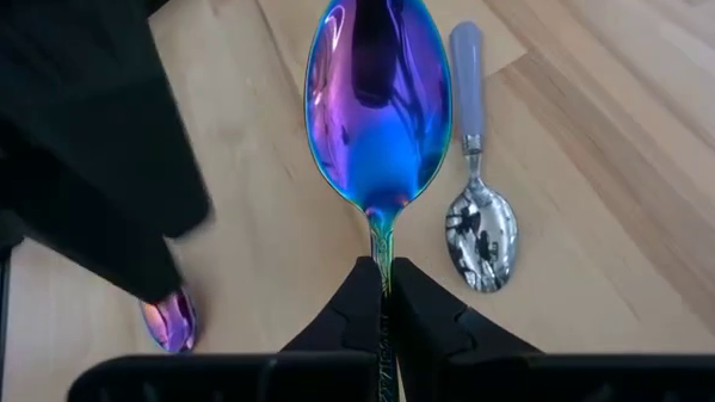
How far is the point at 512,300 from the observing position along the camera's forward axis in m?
0.184

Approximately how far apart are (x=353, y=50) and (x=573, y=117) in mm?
149

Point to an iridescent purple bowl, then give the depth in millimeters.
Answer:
[374, 98], 106 millimeters

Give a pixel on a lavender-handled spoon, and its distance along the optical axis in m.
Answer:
(475,168), 0.210 m

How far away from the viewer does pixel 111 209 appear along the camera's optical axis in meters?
0.129

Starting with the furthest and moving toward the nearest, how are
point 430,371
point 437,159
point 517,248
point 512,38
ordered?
point 512,38 > point 517,248 > point 437,159 > point 430,371

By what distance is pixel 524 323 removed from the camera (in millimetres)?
178

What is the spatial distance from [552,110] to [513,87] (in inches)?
1.02

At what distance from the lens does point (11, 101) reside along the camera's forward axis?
0.073 m

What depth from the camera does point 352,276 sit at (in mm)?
92

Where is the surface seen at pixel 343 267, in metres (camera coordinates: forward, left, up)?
(0.225, 0.008, -0.039)

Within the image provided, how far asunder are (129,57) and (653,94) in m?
0.224

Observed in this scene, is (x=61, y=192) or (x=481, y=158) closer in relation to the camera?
(x=61, y=192)

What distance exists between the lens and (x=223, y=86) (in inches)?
12.90

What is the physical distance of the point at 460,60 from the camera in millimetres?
236

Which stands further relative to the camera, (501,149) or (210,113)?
(210,113)

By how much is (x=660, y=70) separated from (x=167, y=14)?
0.432 m

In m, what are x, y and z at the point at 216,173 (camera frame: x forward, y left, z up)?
(0.295, 0.108, 0.021)

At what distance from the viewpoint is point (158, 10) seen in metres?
0.419
